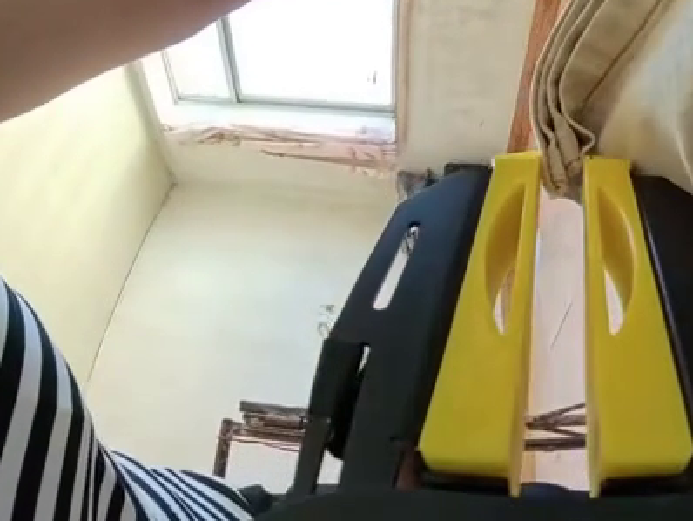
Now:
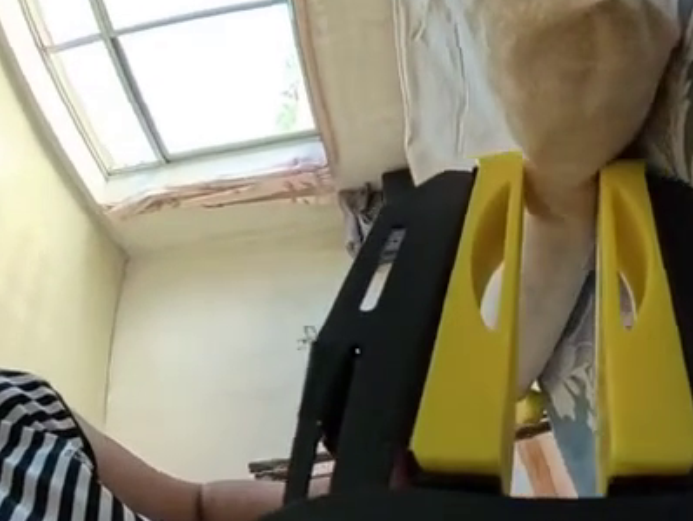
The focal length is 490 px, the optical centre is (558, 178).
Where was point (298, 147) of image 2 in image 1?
[370, 118]
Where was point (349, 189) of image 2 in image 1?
[409, 171]
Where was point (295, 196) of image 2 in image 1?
[355, 164]
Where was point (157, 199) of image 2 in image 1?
[220, 133]
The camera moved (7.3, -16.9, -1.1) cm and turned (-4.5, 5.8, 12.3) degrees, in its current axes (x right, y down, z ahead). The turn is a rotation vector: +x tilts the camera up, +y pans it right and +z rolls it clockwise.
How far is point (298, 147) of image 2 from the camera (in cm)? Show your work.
Same point in image 1: (370, 118)
Lens distortion: too large to triangulate
Depth ≈ 386.8 cm
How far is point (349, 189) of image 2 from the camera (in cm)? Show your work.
Same point in image 1: (409, 171)
Lens distortion: too large to triangulate
Depth ≈ 419.6 cm
